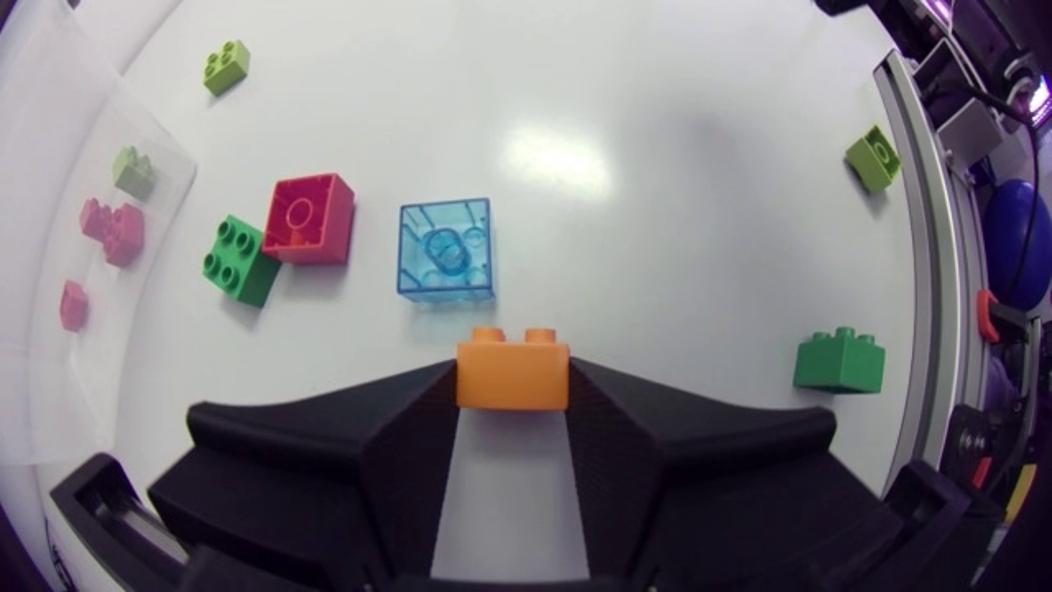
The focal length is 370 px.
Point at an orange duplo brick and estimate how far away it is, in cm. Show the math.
Location: (512, 362)
Edge pixels: (512, 342), (512, 410)
Apparent size = 410 - 342 = 68 px
Physical size ≈ 1.9 cm
Distance = focal length × physical size / apparent size = 370 × 1.9 / 68 = 10.3 cm
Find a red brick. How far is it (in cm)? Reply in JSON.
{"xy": [309, 221], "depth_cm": 13.0}
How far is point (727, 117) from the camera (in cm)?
15.6
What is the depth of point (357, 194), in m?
0.15
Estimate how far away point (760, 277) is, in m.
0.13
